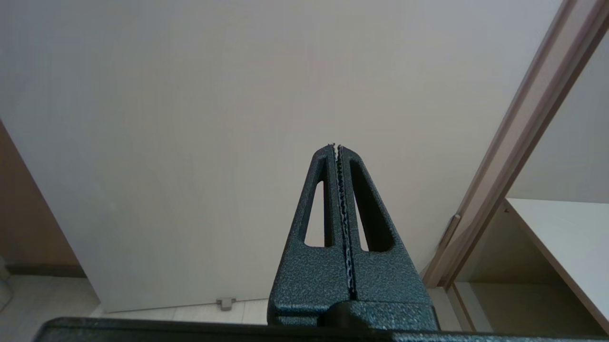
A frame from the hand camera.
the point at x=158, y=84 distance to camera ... 0.45m.
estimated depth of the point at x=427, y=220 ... 0.75m.
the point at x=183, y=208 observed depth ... 0.62m.
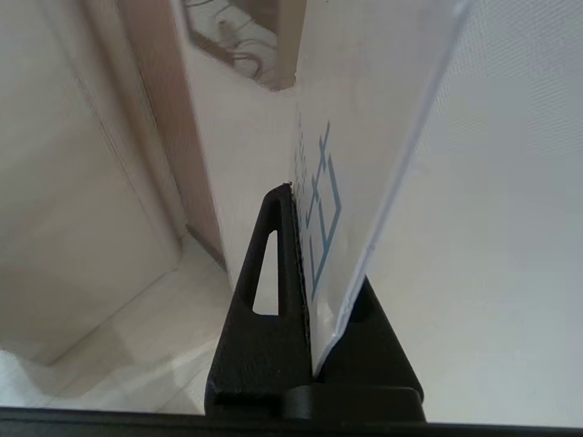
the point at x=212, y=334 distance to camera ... 1.02m.
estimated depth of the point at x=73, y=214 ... 0.68m.
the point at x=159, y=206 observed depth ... 0.91m.
